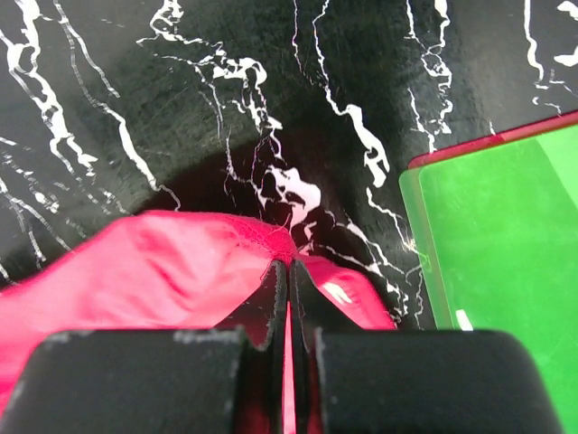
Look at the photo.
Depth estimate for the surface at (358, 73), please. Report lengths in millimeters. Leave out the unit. 192
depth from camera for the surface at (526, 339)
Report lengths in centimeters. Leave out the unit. 24.6
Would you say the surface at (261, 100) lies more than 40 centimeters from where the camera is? No
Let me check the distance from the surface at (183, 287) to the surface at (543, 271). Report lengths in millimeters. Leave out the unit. 225
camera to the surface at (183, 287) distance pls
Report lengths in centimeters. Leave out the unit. 21.3
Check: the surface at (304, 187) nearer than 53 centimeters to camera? Yes
